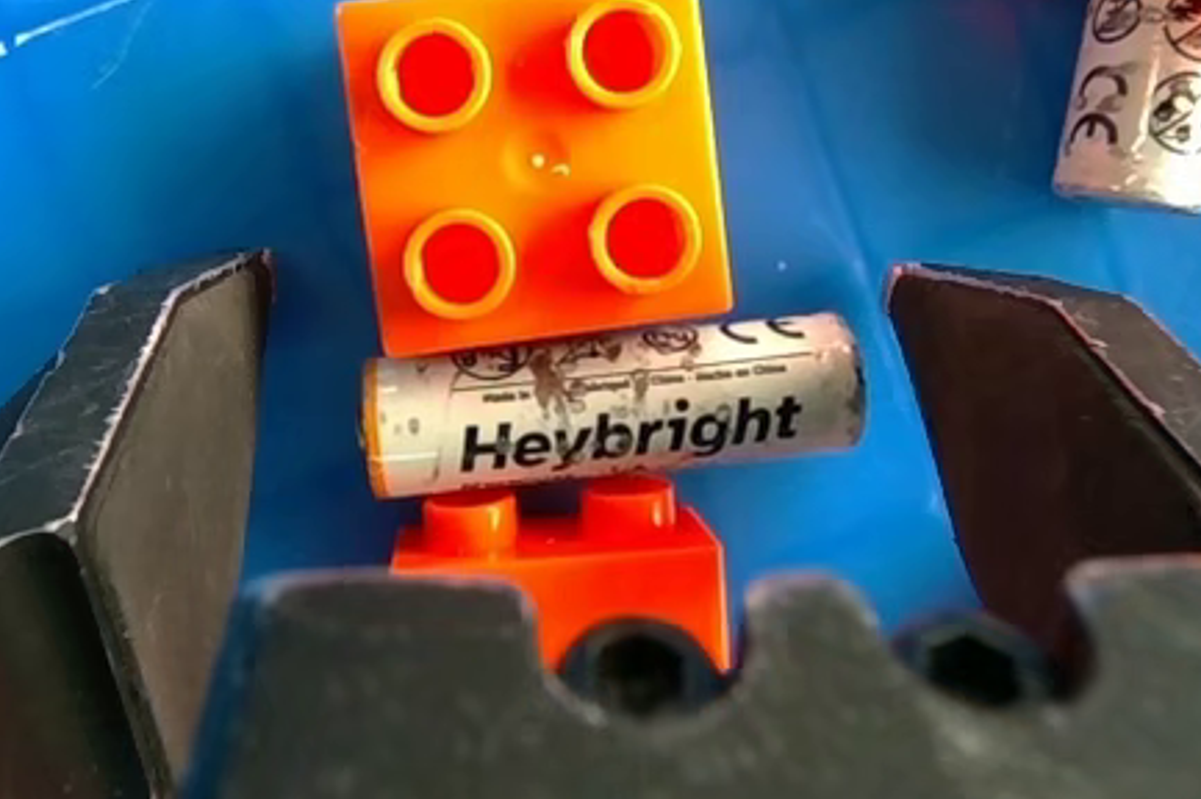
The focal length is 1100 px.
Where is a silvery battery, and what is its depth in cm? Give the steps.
Position in the image: (611, 403)
Edge pixels: (364, 432), (863, 375)
Span in pixels = √((863 - 364)² + (432 - 375)²) = 502 px
True span ≈ 4.6 cm
Distance from the camera = focal length × true span / span in pixels = 1100 × 4.6 / 502 = 10.1 cm
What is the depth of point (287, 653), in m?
0.050
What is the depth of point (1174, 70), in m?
0.103
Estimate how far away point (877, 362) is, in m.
0.116
